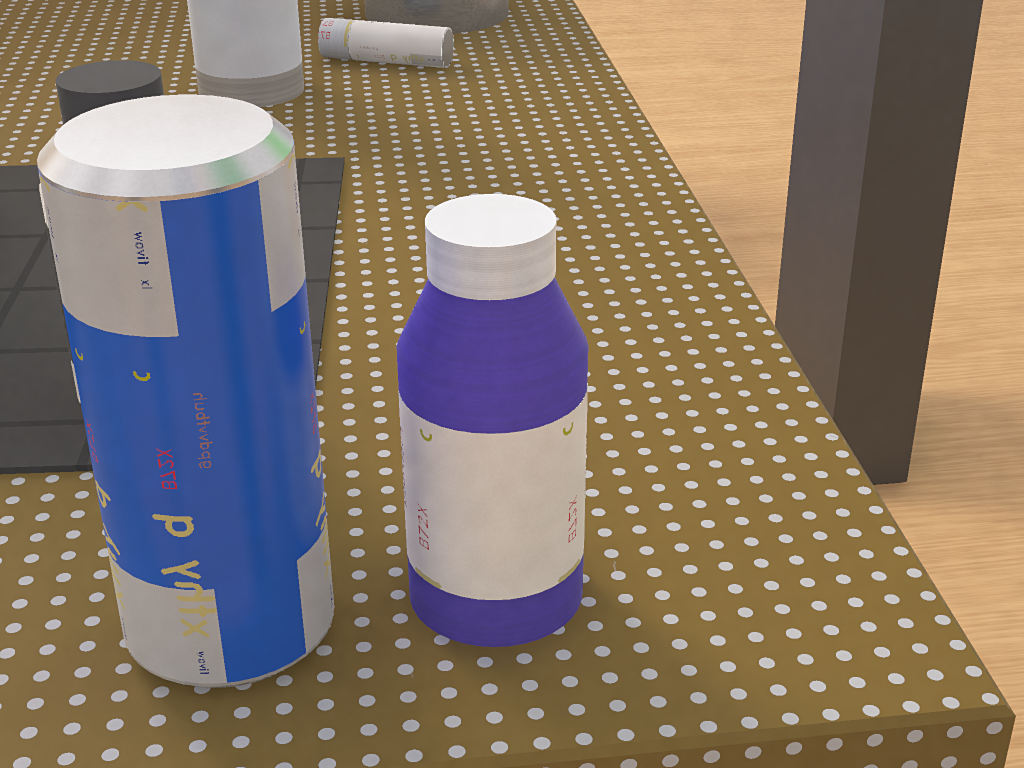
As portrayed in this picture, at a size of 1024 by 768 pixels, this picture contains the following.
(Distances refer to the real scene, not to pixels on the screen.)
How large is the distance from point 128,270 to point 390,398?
185 mm

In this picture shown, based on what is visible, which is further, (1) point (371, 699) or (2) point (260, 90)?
(2) point (260, 90)

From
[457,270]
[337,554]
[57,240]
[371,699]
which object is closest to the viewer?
[57,240]

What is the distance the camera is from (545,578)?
1.168ft

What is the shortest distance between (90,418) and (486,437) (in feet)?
0.290

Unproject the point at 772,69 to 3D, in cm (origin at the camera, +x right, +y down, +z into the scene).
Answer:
(58.6, -70.8, 323.9)

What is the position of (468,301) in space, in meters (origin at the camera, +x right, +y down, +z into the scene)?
(-0.010, -0.019, 0.324)

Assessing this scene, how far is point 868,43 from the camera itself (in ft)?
5.059

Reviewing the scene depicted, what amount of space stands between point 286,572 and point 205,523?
1.04 inches

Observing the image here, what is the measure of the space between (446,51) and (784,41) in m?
2.821

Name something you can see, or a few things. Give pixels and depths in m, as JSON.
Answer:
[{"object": "bottle", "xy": [493, 427], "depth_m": 0.330}]

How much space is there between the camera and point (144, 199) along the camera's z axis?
0.281 m

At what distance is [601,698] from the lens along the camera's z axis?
13.61 inches

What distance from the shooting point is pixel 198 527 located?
32.1 centimetres

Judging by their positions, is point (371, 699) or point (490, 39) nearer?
point (371, 699)

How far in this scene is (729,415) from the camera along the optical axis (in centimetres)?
45.8

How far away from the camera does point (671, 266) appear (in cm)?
55.3

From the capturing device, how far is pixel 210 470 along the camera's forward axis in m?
0.314
